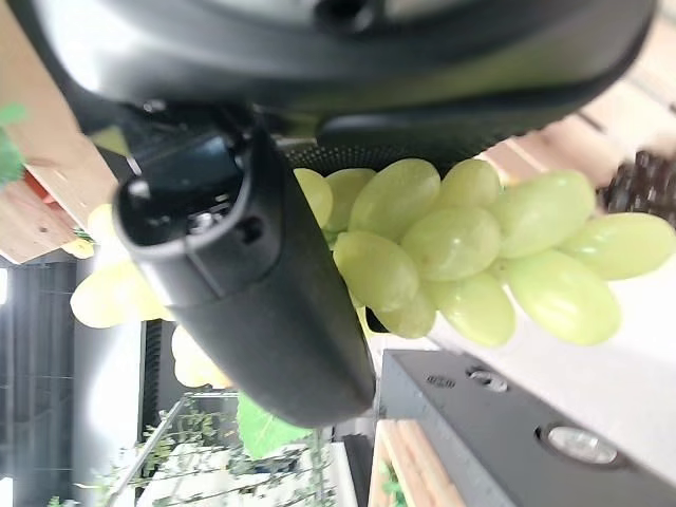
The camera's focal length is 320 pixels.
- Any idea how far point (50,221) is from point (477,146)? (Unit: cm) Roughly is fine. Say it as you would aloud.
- thirty-seven centimetres
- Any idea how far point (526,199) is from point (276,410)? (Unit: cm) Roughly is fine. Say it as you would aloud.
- nine centimetres
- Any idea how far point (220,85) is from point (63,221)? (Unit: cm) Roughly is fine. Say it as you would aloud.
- thirty-six centimetres
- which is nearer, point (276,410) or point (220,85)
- point (220,85)
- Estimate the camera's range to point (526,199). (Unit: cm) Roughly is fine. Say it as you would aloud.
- nine centimetres
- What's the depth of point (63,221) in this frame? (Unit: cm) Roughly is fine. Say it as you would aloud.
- thirty-one centimetres
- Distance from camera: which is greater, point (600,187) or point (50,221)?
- point (600,187)
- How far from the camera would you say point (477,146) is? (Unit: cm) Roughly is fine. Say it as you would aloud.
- eight centimetres
